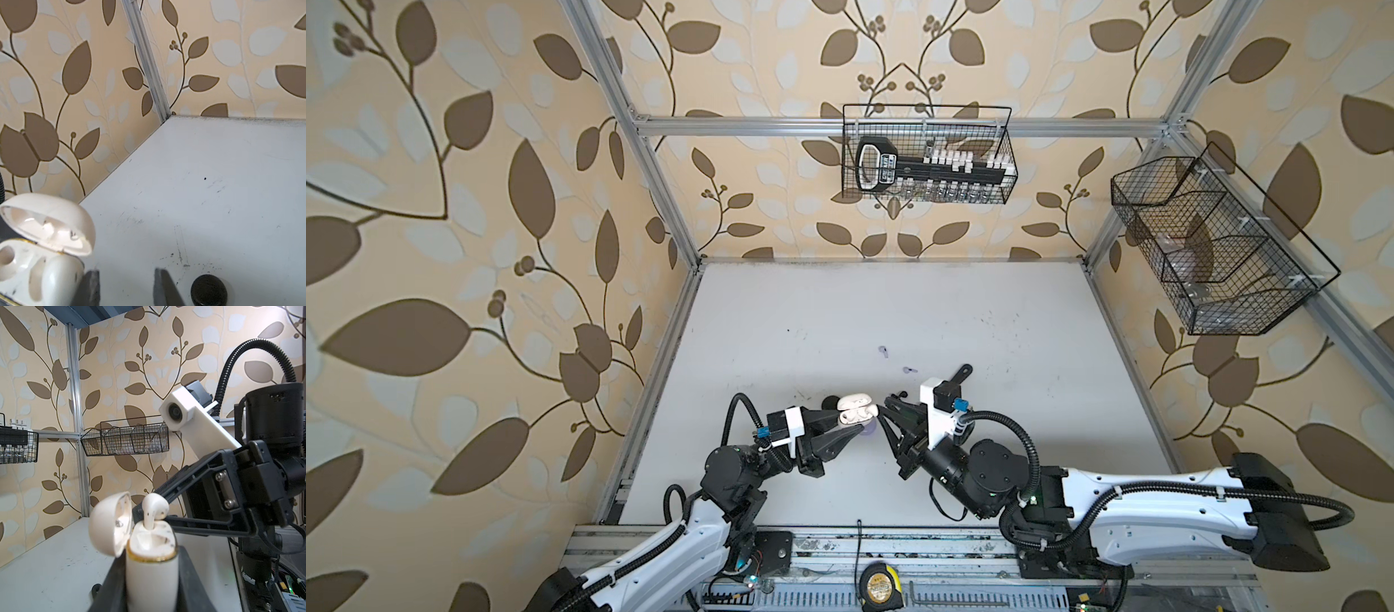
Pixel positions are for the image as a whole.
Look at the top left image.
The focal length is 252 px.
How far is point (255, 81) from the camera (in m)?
0.67
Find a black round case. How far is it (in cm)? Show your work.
Position in the image: (209, 295)
Endpoints: (192, 300), (225, 289)
Span in the image = sqrt((225 - 192)^2 + (300 - 289)^2) = 35 px
Real span: about 4.9 cm
Distance from the camera = focal length * real span / span in the image = 252 * 4.9 / 35 = 35.3 cm
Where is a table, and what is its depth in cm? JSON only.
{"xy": [262, 176], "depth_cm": 50.8}
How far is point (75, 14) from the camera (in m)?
0.69
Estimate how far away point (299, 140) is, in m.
0.55
